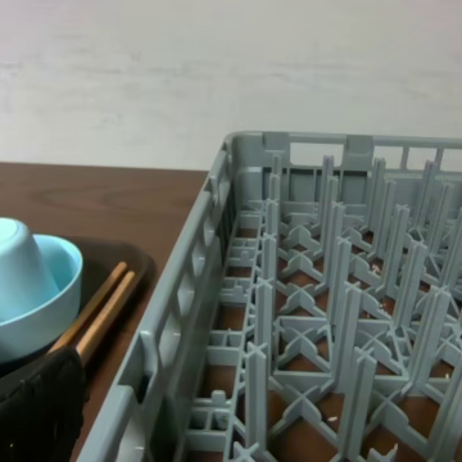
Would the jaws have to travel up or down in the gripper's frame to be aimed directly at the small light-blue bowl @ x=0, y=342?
down
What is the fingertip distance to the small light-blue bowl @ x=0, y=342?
27.0 centimeters
